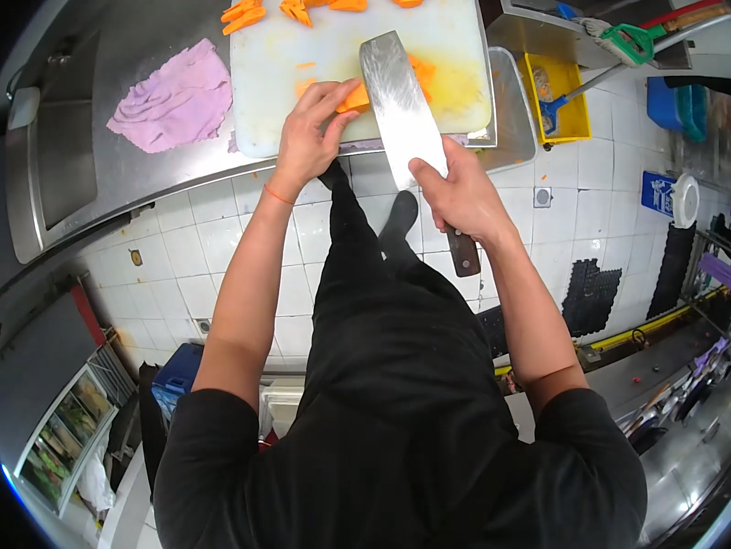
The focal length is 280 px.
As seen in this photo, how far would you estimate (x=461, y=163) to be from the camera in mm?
272

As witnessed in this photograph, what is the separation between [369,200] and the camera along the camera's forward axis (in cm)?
122.6

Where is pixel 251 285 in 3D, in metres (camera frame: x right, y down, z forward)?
(-0.141, 0.015, 0.328)

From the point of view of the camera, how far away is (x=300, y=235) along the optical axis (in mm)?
1354

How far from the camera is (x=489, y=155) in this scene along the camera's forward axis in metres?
0.941

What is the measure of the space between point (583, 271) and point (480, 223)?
1.616 m

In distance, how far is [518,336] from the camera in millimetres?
317

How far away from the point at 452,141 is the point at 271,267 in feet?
0.889

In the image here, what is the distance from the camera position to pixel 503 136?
2.732 ft

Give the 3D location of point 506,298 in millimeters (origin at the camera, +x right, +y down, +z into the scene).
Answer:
(175, 31, 319)

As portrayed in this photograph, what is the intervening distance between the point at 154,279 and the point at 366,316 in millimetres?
1799

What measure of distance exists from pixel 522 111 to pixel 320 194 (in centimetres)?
92.4

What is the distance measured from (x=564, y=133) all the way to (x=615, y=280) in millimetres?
1236

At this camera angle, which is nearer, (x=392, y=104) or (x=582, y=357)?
(x=392, y=104)

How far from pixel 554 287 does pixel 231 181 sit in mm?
1864

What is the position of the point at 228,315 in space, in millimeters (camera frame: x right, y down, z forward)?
(-170, 51, 316)

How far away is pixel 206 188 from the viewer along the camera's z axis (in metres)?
1.228

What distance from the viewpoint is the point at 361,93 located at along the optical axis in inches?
11.83

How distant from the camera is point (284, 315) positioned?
62.44 inches
